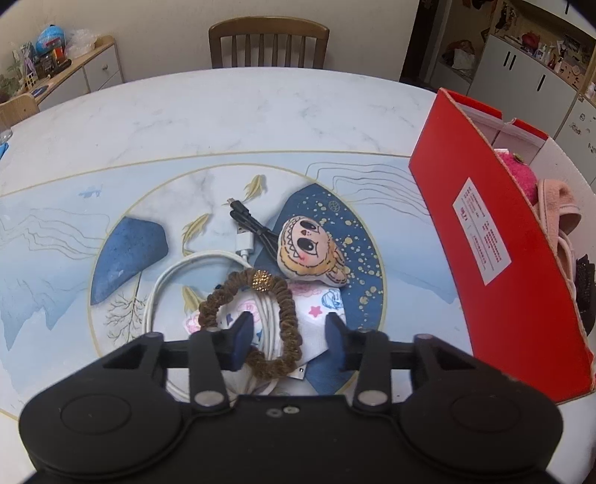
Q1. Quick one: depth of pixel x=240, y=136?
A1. 29.2 cm

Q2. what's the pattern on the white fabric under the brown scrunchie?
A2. It has small colourful prints on it, including a pink star.

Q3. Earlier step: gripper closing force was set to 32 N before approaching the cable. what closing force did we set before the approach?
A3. It was set to 32 N.

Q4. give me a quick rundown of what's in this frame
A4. A gripper is over a dining table with a white cable, a brown scrunchie, a cartoon-faced item with a black cord and some printed fabric in the middle, plus an open red box on the right and a wooden chair behind.

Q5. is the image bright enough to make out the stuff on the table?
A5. Yes, the scene is evenly lit and the tabletop items are easy to make out.

